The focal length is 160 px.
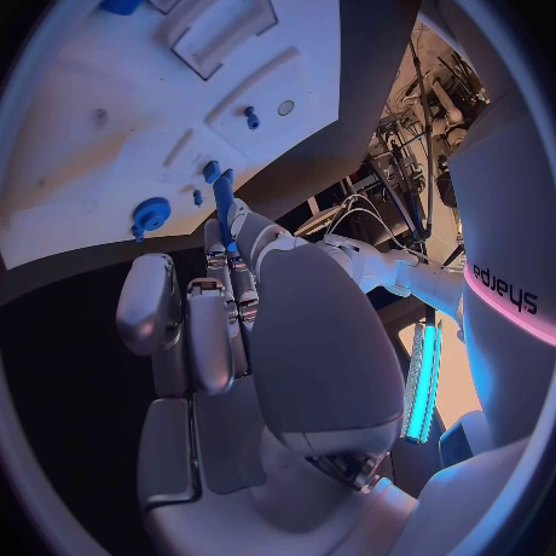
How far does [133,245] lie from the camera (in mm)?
253

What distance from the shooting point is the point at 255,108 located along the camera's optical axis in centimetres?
14.5

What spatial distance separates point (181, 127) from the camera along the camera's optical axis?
12.3 centimetres

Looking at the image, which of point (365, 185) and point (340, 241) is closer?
point (340, 241)

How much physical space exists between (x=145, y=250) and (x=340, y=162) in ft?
1.882

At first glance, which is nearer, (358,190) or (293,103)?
(293,103)

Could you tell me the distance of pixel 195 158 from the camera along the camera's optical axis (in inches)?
6.80

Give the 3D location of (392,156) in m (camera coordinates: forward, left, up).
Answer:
(0.573, -0.539, 0.456)

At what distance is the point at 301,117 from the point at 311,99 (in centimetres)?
3.0

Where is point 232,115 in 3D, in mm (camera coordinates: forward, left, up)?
(141, 50, 144)

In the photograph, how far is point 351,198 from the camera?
120.5cm

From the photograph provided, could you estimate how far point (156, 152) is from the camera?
128 mm

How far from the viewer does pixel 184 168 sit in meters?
0.176

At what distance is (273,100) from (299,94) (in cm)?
3.6

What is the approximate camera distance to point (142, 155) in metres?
0.117

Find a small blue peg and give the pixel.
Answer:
[223, 203]

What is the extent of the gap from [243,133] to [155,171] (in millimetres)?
118

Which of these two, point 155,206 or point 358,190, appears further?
point 358,190
